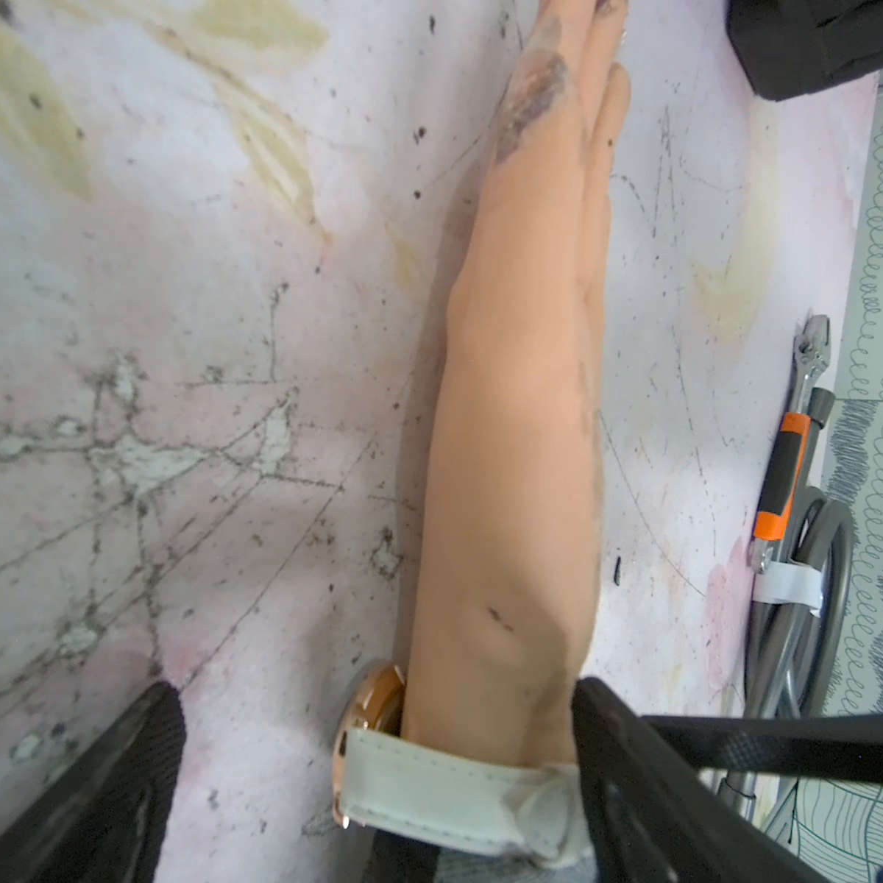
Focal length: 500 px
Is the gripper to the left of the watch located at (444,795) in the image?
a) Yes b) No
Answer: a) Yes
